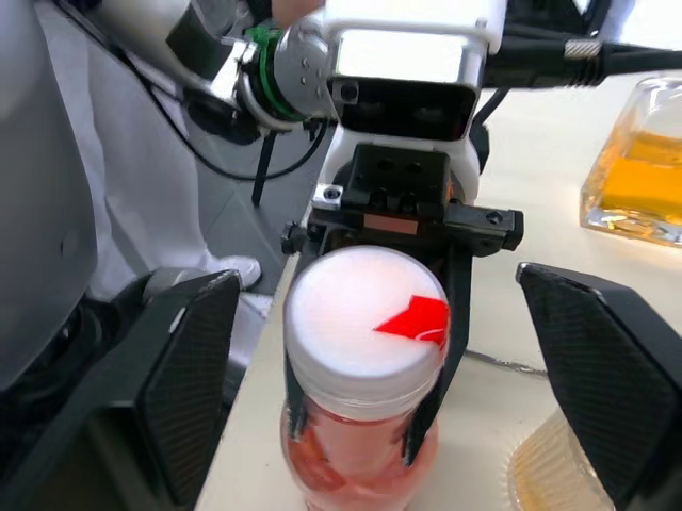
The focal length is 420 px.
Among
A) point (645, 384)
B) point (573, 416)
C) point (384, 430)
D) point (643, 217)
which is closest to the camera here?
point (645, 384)

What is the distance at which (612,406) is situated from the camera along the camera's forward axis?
0.225 feet

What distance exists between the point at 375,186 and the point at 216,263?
1.02 m

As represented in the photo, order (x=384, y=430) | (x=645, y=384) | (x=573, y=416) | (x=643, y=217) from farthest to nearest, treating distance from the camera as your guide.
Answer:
(x=643, y=217)
(x=384, y=430)
(x=573, y=416)
(x=645, y=384)

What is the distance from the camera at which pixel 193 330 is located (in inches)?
2.88

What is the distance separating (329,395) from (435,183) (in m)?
0.08

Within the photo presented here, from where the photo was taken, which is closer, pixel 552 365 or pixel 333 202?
pixel 552 365

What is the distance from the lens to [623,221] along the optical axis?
349mm

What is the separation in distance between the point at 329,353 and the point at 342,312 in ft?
0.03

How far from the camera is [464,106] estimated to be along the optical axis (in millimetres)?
116

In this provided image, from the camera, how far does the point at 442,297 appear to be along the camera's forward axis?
9.9cm

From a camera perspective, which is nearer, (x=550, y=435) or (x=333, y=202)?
(x=333, y=202)

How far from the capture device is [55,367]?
15.51 inches

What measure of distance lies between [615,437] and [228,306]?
78 mm

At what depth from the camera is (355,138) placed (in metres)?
0.15

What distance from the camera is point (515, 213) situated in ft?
0.49

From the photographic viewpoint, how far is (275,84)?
27.1 cm

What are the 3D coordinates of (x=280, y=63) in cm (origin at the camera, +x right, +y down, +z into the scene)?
(-3.8, -11.6, 25.5)

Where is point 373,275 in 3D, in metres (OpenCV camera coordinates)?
(0.008, 0.005, 0.102)

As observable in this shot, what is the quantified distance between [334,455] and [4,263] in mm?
256

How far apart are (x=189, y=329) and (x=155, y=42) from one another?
28.6 cm

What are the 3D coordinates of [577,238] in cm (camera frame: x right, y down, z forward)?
(20.3, -1.2, 36.0)

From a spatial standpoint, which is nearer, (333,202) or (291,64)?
(333,202)
